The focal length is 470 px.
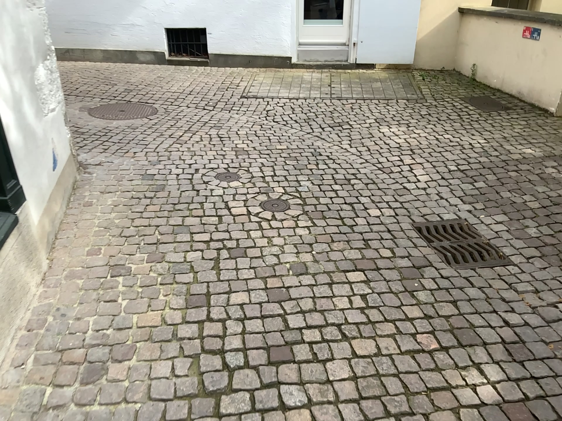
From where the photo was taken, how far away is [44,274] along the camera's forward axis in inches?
92.8

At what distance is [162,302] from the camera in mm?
2223

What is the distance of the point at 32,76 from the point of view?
103 inches

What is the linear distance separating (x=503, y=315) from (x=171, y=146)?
9.83ft

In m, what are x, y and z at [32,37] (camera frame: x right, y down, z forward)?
(-1.39, -1.00, 2.69)

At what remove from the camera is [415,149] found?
4.20 m

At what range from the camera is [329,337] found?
205 centimetres

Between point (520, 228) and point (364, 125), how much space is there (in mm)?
2172

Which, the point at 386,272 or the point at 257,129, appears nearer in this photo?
the point at 386,272

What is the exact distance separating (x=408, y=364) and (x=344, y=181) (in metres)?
1.86

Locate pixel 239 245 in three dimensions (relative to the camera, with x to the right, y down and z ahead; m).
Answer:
(-0.21, 0.20, 2.72)

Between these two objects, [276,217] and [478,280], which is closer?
[478,280]

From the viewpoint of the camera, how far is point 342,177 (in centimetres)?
365

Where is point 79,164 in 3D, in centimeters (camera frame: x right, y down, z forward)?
(-155, -36, 368)

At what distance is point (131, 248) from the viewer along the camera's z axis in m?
2.66

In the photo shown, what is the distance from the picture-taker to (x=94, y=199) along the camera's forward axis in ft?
10.4

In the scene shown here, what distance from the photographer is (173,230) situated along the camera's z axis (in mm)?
2863

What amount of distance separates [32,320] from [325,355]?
1294 millimetres

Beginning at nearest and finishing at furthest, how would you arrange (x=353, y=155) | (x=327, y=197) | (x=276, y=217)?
(x=276, y=217) < (x=327, y=197) < (x=353, y=155)

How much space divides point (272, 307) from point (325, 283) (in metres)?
0.34

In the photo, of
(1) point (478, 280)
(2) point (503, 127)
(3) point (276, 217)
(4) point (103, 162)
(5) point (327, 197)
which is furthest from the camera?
(2) point (503, 127)

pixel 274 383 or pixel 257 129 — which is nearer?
pixel 274 383

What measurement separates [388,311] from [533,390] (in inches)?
25.7
